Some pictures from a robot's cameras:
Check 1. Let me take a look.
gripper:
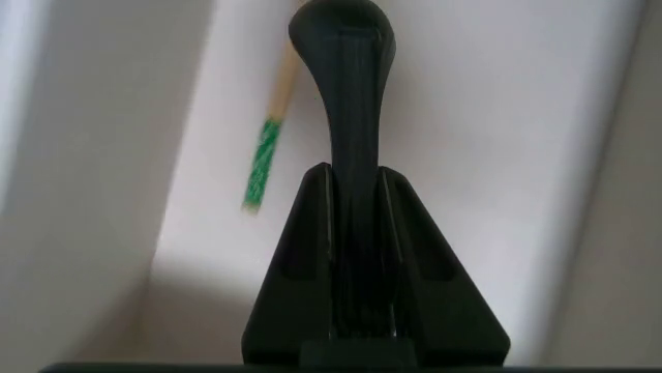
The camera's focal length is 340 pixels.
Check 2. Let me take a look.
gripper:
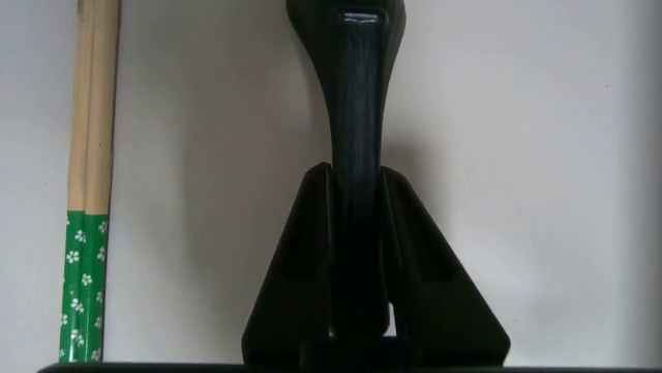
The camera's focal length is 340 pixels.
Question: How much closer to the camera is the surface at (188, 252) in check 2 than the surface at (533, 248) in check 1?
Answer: 0.129 m

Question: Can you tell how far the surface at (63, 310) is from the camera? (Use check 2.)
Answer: ~0.131 m

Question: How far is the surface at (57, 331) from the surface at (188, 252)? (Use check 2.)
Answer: ~0.061 m

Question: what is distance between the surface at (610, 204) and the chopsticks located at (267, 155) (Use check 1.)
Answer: ~0.257 m

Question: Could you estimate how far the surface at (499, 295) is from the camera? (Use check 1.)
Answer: ~0.282 m

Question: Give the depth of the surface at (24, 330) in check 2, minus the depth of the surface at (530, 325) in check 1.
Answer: -0.144 m

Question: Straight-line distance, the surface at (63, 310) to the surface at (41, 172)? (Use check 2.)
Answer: ~0.056 m

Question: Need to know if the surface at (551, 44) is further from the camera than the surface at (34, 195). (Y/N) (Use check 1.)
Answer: Y

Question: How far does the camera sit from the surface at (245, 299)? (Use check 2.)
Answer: ~0.149 m

